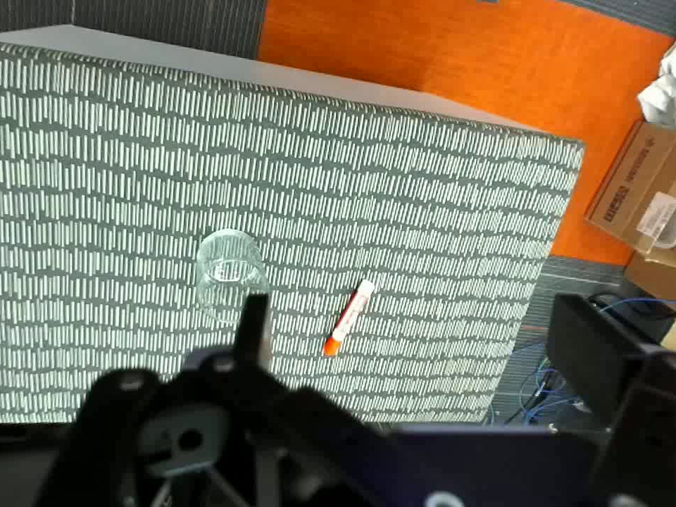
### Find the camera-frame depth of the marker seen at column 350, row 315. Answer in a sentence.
The depth is 703 millimeters.

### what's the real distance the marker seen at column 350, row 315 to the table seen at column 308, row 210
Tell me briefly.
~160 millimeters

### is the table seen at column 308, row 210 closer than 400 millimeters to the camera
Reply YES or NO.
NO

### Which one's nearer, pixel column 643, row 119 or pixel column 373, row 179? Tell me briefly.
Looks like pixel column 373, row 179.

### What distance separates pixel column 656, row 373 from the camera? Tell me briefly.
About 115 millimeters from the camera.

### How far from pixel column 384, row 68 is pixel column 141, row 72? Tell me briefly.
Best guess: 693 millimeters.

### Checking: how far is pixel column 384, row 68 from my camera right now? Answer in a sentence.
That's 1119 millimeters.

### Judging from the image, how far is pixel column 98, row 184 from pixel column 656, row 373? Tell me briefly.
Approximately 574 millimeters.

